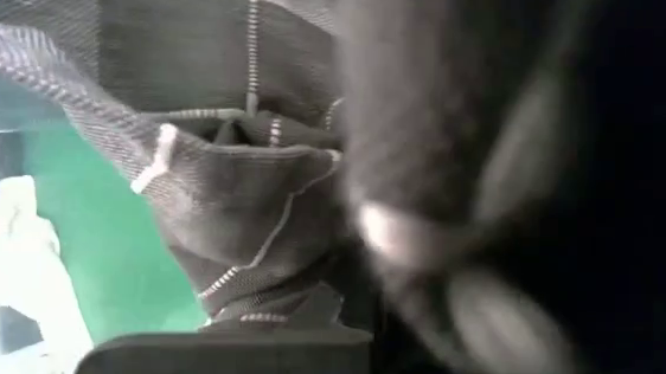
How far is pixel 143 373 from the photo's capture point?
3.5 centimetres

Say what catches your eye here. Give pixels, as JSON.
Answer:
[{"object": "dark plaid towel", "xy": [237, 210]}]

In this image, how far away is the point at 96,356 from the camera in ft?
0.115

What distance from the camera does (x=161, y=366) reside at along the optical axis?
34mm

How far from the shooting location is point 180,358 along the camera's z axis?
0.111ft
